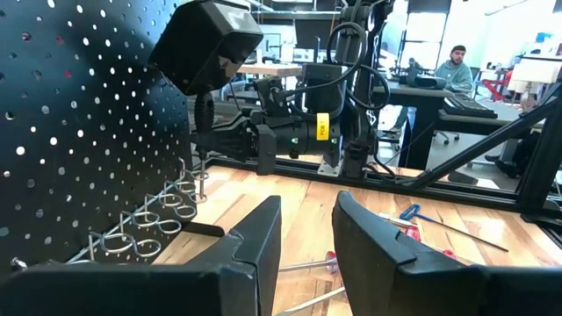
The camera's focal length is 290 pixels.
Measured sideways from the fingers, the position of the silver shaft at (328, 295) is 5 centimetres to the right.
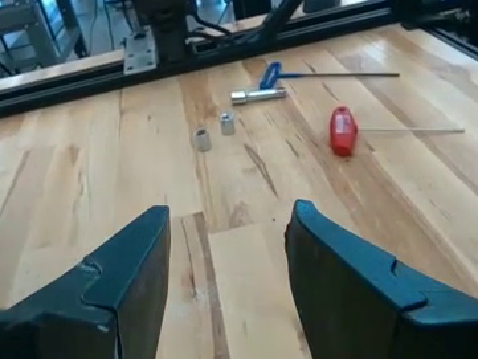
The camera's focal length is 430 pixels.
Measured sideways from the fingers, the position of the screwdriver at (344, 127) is 14 centimetres to the right.
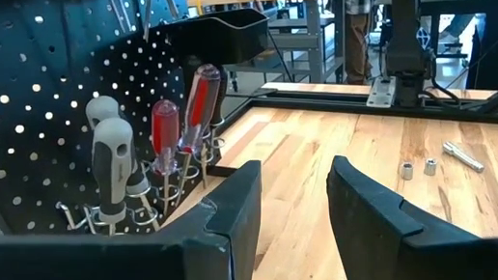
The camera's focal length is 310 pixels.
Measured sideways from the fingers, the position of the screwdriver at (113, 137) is 12 centimetres to the left.
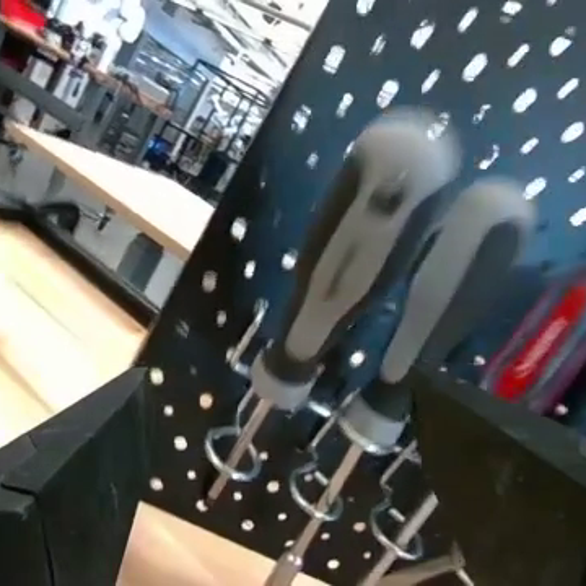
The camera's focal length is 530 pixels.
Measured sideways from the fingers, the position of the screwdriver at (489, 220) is 8 centimetres to the right.
